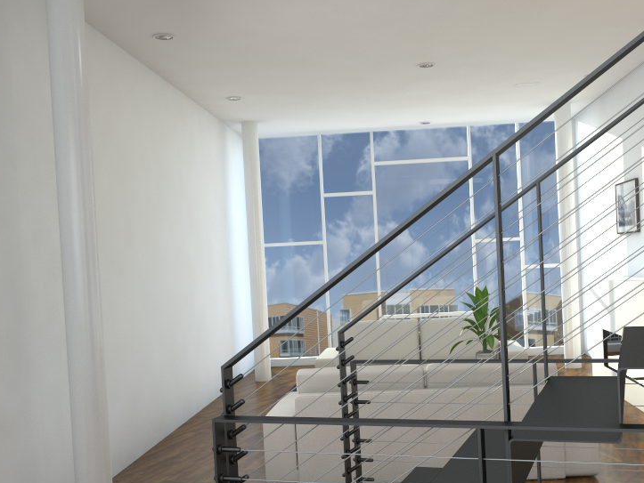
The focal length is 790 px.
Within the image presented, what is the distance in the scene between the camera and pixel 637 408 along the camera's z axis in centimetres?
513

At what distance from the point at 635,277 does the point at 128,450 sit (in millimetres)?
3840

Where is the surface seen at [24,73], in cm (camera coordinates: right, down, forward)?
(-128, -72, 352)

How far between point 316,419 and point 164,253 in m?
3.58

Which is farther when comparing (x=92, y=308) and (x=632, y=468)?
(x=632, y=468)

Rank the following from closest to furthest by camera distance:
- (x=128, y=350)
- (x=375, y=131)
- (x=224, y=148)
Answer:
(x=128, y=350) → (x=224, y=148) → (x=375, y=131)

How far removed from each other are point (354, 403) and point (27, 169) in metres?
1.74

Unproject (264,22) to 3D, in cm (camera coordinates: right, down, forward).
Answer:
(-31, -119, 437)

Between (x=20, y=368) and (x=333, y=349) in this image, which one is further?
(x=333, y=349)

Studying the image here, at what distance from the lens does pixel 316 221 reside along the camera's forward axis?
8325 millimetres

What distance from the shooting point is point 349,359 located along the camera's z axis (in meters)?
2.88

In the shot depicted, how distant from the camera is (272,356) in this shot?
8348 mm

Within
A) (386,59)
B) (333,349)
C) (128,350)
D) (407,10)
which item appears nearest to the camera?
(407,10)

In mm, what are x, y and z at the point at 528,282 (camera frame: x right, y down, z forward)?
(2146, 425, 8101)

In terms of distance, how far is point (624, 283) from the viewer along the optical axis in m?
5.35

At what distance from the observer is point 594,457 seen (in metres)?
3.63

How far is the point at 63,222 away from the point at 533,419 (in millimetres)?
2099

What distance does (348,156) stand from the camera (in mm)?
8301

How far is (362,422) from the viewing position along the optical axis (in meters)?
1.86

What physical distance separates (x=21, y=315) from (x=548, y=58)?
3823 mm

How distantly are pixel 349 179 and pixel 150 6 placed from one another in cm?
444

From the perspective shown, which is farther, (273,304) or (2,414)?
(273,304)

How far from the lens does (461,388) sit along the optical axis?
12.3 ft
